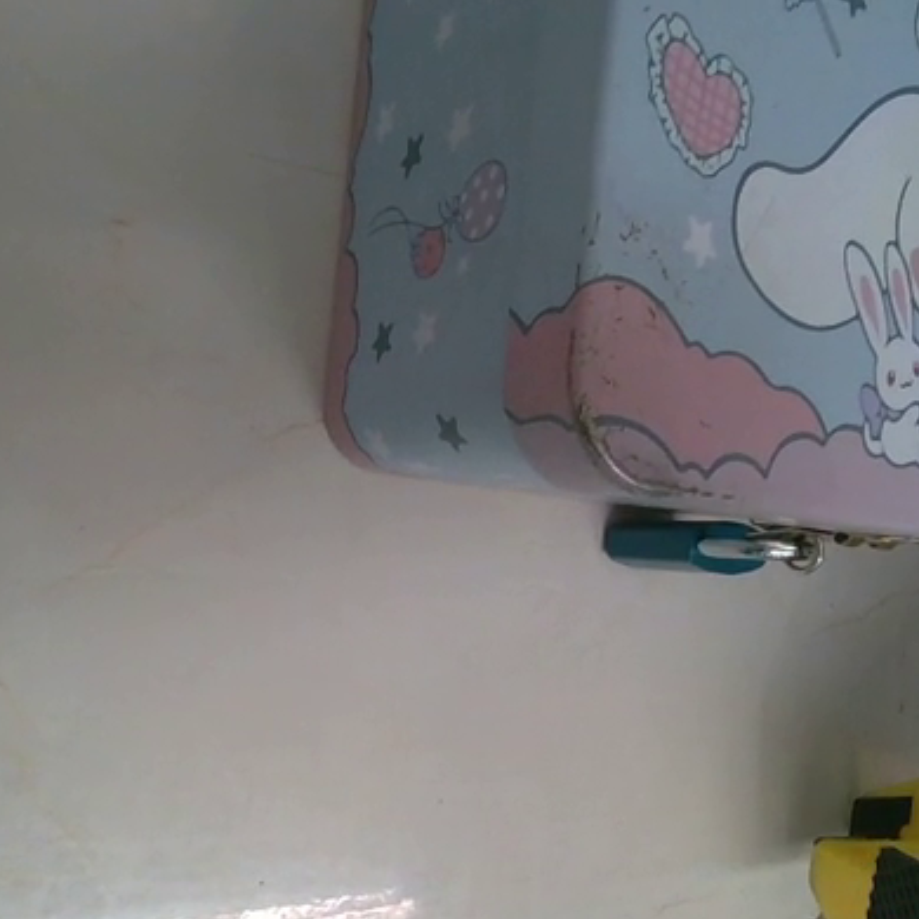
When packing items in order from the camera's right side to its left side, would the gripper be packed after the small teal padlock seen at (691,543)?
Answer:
Yes.
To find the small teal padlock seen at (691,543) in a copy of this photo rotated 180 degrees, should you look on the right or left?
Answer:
Left.
